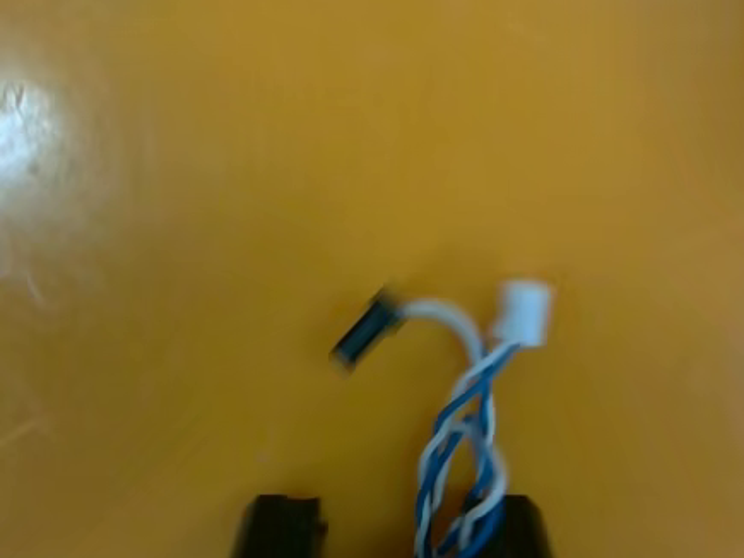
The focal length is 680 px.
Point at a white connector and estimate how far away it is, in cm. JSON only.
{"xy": [525, 312], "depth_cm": 9.6}
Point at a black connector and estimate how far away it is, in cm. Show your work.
Pixel: (383, 312)
Edge pixels: (339, 359), (394, 303)
Size in pixels = sqrt((394 - 339)**2 + (359 - 303)**2) = 78 px
True size ~ 1.2 cm
Distance from the camera = focal length * true size / size in pixels = 680 * 1.2 / 78 = 10.5 cm
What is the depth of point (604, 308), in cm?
9.9
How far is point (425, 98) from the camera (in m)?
0.092
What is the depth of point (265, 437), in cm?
10.2
